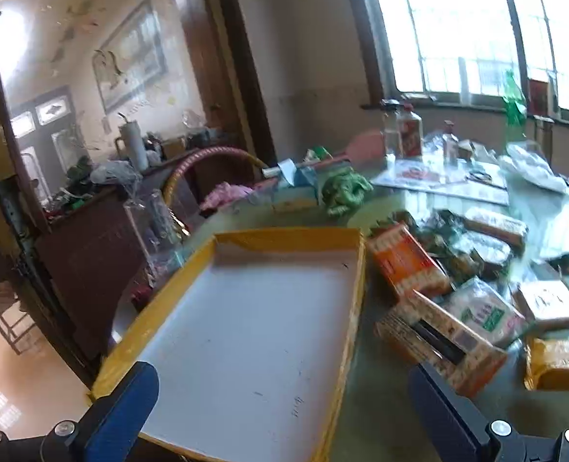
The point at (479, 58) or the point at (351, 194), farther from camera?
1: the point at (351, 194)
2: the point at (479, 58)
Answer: 2
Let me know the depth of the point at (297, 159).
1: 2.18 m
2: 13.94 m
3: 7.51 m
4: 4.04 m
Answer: 1
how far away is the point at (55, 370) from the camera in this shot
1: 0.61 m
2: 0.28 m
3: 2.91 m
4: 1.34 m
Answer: 4
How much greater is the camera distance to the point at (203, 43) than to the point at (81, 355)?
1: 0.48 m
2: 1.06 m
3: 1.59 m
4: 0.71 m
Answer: 1
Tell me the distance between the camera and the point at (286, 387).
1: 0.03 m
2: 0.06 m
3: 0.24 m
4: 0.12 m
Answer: 3
